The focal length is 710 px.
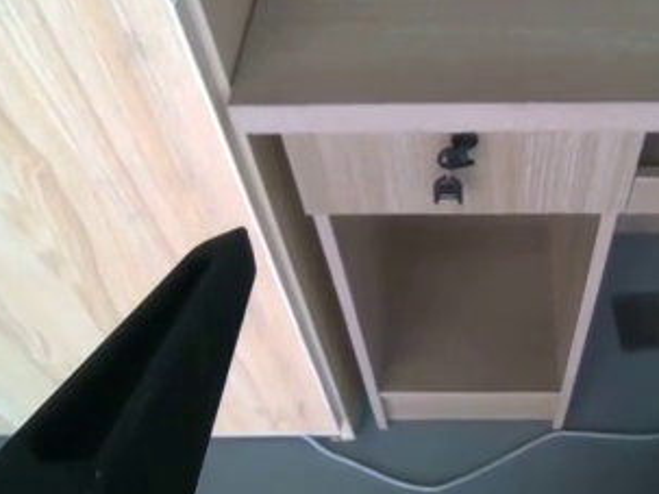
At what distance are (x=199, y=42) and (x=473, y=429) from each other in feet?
2.625

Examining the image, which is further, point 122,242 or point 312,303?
point 312,303

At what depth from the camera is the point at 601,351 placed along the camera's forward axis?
1.167m

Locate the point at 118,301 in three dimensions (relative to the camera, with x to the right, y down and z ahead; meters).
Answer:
(-0.219, 0.060, 0.810)

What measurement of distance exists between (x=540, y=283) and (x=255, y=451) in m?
0.530

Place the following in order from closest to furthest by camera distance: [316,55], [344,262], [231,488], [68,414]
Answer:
[68,414] < [316,55] < [344,262] < [231,488]

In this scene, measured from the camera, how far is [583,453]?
1.070 meters

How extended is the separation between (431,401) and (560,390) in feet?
0.635

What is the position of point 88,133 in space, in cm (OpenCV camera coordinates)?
(-18.7, -8.8, 61.3)

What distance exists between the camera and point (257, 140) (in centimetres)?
62.4

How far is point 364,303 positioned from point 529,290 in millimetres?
334

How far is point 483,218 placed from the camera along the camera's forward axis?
47.96 inches

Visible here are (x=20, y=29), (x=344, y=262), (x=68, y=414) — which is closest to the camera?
(x=68, y=414)

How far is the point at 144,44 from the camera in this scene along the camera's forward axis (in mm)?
535

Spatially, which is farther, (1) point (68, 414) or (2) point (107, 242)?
(2) point (107, 242)

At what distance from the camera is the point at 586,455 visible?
1066mm

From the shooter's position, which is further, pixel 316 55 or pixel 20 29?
pixel 316 55

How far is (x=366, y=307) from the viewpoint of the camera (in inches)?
37.29

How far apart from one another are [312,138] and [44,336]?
46.6 cm

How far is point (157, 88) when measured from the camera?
565 millimetres

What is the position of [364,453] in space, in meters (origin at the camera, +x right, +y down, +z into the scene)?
(0.056, 0.331, 1.137)

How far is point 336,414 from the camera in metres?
1.031

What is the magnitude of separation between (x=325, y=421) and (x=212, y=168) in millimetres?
518
